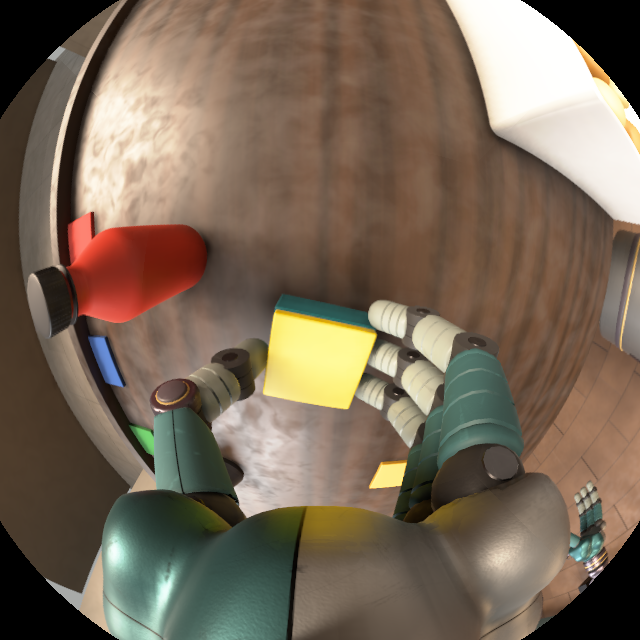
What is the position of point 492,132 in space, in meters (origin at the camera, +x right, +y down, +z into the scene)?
(0.195, -0.212, 0.140)

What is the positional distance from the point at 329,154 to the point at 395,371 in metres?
0.196

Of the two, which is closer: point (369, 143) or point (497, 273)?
point (369, 143)

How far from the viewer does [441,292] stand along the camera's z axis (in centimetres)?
21.2

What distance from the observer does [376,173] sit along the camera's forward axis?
172 millimetres

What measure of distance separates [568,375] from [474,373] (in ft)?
1.704

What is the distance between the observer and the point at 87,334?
228 millimetres

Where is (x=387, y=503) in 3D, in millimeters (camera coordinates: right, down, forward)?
(156, 423, 389)

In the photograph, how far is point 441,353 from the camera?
117 millimetres

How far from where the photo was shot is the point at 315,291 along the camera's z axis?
0.214 m

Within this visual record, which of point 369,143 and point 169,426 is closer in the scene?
point 169,426

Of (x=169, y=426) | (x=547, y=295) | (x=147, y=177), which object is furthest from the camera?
(x=547, y=295)

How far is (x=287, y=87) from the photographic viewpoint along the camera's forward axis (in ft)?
0.447

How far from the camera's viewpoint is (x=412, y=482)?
102mm

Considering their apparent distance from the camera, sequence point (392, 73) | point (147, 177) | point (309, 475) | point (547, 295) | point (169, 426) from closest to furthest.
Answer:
point (169, 426) → point (392, 73) → point (147, 177) → point (547, 295) → point (309, 475)

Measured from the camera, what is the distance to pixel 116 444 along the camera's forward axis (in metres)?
1.779

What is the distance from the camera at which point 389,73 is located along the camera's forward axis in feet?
0.411

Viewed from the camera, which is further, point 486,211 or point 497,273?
point 497,273

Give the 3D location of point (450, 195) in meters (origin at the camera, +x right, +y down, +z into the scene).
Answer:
(0.129, -0.123, 0.175)

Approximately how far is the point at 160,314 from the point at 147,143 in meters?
0.207

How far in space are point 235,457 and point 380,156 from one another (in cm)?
45.3

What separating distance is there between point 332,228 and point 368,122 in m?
0.114

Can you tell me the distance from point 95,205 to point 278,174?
0.854ft
